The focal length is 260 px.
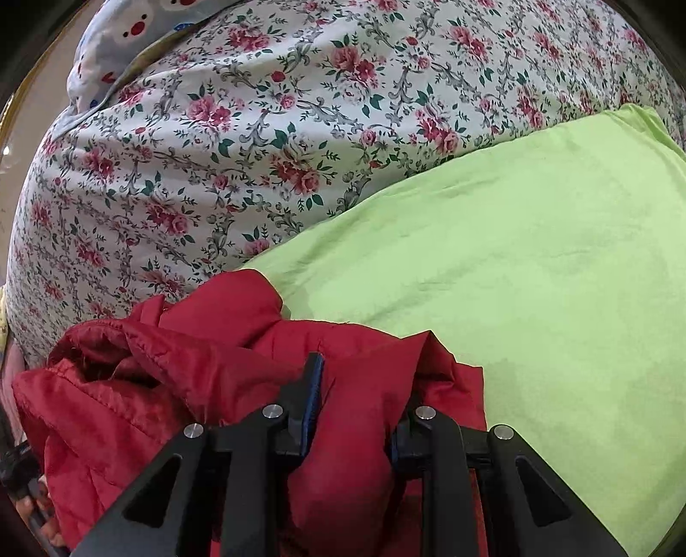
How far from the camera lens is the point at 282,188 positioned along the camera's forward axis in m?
0.23

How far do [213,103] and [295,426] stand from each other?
0.880 feet

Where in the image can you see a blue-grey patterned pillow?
[128,38]

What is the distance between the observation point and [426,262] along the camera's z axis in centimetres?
18.7

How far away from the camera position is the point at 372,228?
0.23m

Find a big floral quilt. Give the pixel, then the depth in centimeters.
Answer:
[257,150], 20.0 centimeters

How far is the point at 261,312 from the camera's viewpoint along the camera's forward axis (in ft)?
0.61

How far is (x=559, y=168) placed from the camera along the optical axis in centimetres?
17.1

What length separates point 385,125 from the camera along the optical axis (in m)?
0.21

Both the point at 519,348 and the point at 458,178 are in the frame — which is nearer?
the point at 519,348

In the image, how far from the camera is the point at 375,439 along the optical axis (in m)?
0.07

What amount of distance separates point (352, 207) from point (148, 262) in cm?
24.7

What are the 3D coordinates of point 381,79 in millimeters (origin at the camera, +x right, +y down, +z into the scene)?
(33, -207, 193)

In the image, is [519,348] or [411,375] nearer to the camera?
[411,375]

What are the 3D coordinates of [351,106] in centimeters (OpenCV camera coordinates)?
(0.3, -17.5, 20.2)

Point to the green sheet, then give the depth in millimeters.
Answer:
(514,279), 148 millimeters

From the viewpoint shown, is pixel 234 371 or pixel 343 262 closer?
pixel 234 371

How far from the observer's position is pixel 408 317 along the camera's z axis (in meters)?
0.17

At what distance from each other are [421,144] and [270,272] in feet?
0.63

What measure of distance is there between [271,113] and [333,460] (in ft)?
0.84
